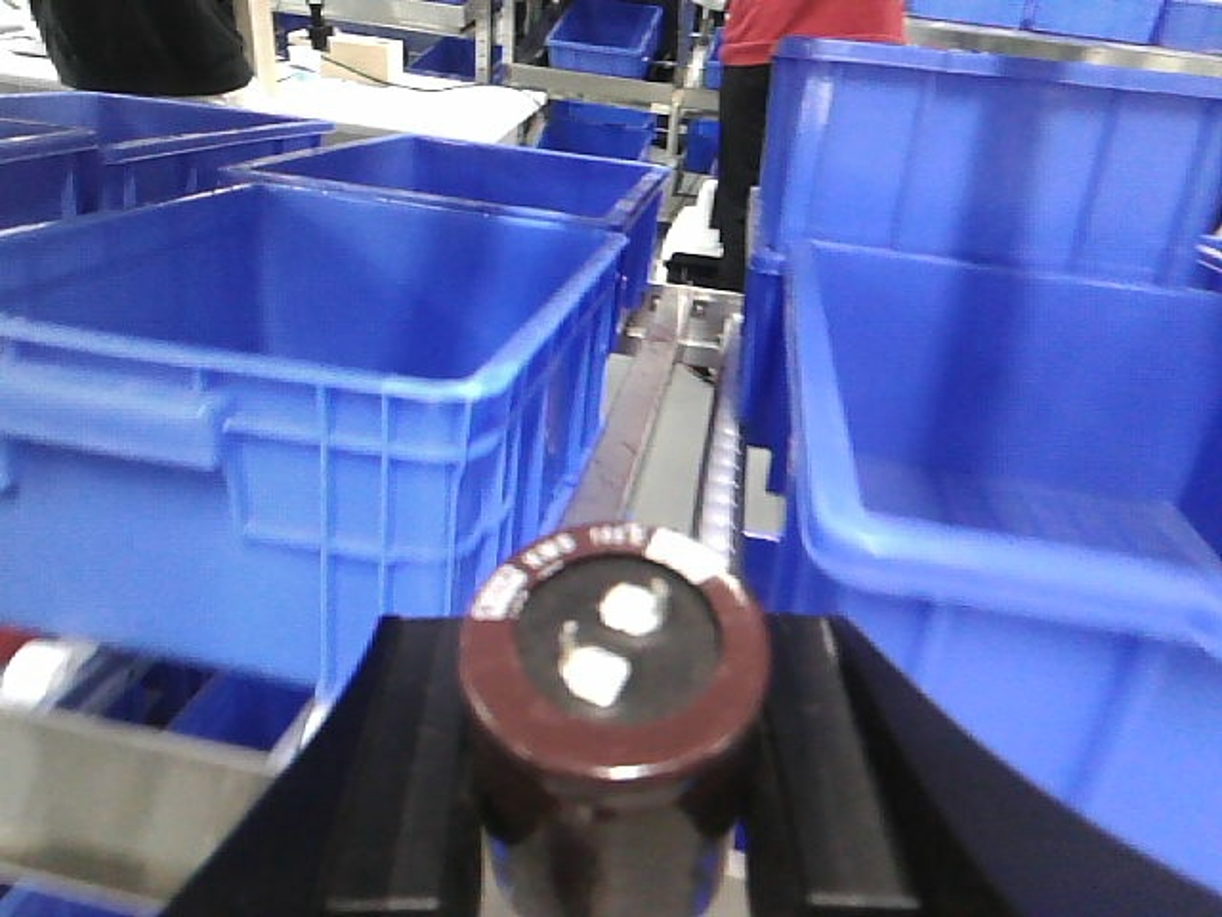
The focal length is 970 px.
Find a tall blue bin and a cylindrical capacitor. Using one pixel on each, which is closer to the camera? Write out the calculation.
Tall blue bin: pixel (1003, 491), depth ≈ 70.8 cm
Cylindrical capacitor: pixel (613, 663), depth ≈ 9.1 cm
Depths: 9.1 < 70.8
Closer to the camera: cylindrical capacitor
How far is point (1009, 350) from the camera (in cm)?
70.2
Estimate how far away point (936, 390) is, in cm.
72.0
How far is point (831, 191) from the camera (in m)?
0.714
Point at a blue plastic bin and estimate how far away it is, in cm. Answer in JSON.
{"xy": [294, 405], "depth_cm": 37.2}
